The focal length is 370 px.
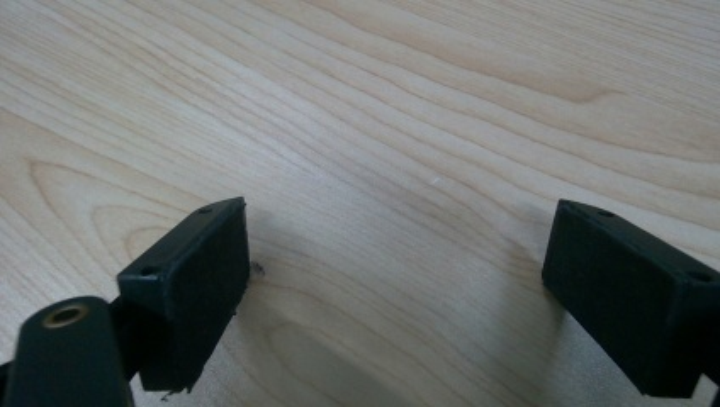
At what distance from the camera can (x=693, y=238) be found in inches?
4.18

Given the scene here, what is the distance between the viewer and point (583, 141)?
12.2 centimetres

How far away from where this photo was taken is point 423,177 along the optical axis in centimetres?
11.6

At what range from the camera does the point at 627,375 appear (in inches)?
2.62

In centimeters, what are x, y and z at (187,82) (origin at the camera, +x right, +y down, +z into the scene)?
(-6.3, -4.5, 13.6)

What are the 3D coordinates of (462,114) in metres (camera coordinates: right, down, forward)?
(0.036, -0.031, 0.127)

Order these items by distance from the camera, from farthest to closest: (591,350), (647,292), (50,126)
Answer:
(50,126) → (591,350) → (647,292)

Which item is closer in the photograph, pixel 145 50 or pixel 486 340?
pixel 486 340

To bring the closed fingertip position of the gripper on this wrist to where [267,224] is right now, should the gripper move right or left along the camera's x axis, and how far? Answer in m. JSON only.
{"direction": "left", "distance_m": 0.036}

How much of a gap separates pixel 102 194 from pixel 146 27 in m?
0.078

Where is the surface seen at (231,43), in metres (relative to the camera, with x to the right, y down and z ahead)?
(-0.050, -0.063, 0.145)

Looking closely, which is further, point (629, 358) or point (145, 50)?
point (145, 50)

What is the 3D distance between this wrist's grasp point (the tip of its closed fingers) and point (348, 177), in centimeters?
1.9

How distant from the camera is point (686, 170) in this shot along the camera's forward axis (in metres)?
0.117

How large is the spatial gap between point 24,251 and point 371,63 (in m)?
0.126

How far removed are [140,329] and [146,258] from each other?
12 mm

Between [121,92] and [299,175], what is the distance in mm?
77

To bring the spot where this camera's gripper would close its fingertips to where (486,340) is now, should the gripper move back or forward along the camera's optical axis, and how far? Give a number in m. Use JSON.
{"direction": "back", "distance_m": 0.018}

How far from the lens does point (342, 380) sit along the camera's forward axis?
3.54 inches

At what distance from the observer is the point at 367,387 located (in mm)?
89

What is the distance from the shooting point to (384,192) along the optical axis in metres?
0.114

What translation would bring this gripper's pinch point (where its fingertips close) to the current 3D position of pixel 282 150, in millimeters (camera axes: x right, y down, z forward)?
(-34, -24, 9)

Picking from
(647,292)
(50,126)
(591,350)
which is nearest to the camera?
(647,292)

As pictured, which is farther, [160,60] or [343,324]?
[160,60]

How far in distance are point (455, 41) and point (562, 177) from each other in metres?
0.068

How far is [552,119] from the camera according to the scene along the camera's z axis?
126mm
